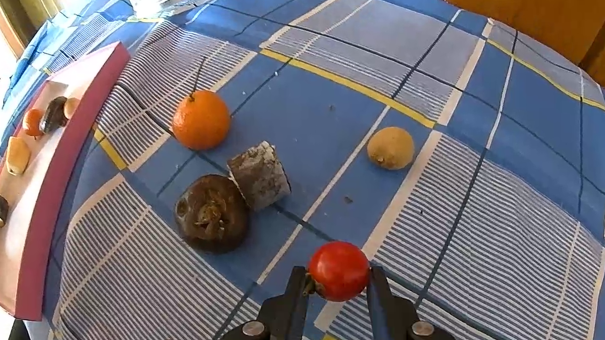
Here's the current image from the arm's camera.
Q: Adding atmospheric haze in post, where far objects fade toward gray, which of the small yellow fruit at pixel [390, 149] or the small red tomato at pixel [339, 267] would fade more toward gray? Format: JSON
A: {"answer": "the small yellow fruit"}
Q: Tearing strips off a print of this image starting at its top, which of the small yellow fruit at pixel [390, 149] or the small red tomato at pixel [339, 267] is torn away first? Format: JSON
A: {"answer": "the small yellow fruit"}
